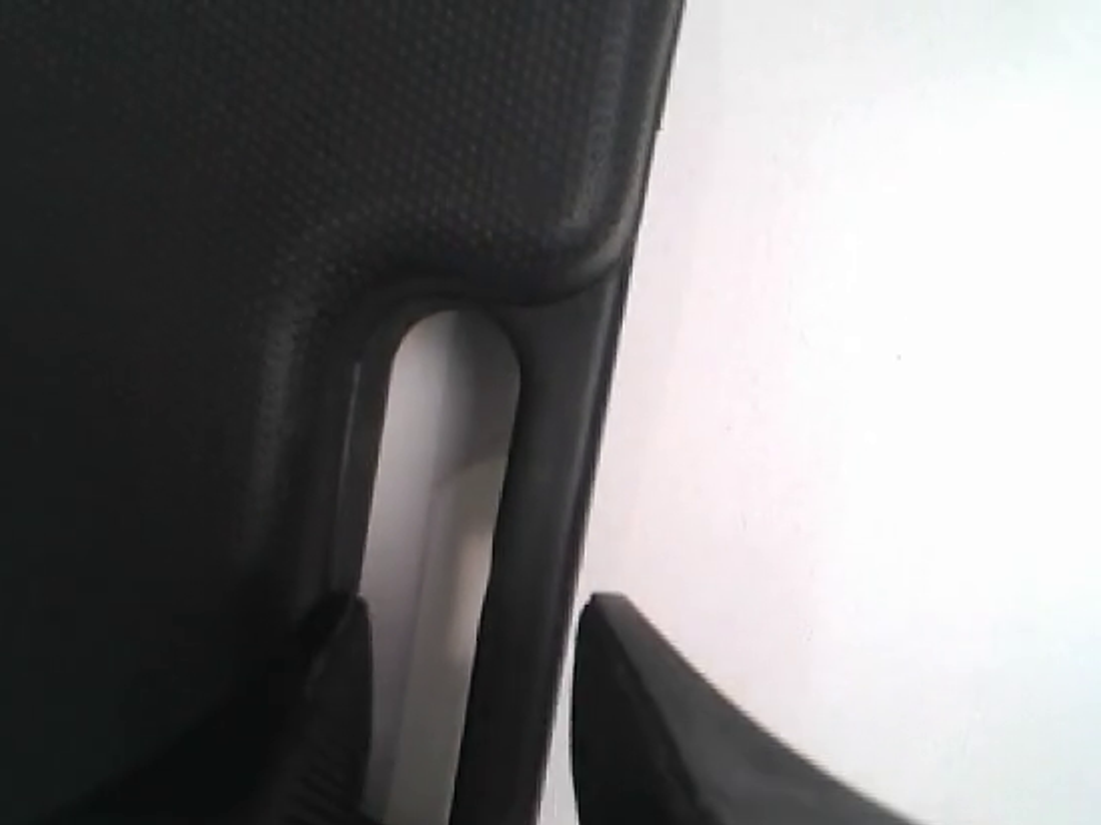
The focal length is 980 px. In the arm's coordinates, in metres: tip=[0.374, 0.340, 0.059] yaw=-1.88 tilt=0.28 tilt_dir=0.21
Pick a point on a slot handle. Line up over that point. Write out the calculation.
Slot handle: at (445, 561)
Spot straight below the gripper: (493, 636)
Gap right in the picture: about -0.012 m
Gap up in the picture: about 0.001 m
Picture right, in the arm's axes = (cos(yaw), sin(yaw)) = (cos(-1.88), sin(-1.88)) = (-0.304, -0.953)
Picture up, in the arm's axes = (-sin(yaw), cos(yaw)) = (0.953, -0.304)
Move = gap right * picture right + gap up * picture up = -0.012 * (-0.304, -0.953) + 0.001 * (0.953, -0.304) = (0.005, 0.011) m
Target = tip + move = (0.374, 0.340) + (0.005, 0.011) = (0.379, 0.351) m
Distance to move = sqrt(0.005^2 + 0.011^2) = 0.012 m
Lined up to begin with (within 0.02 m)? 0.012 < 0.02, so yes
